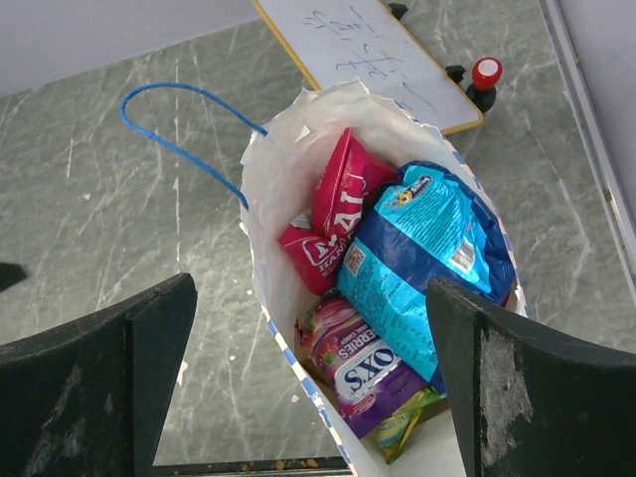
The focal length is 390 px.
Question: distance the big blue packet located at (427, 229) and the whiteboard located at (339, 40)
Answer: Approximately 299 millimetres.

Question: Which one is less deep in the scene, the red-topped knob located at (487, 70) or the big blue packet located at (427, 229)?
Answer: The big blue packet.

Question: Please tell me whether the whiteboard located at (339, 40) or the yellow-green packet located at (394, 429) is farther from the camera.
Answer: The whiteboard.

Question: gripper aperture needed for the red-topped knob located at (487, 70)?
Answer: Approximately 34 millimetres.

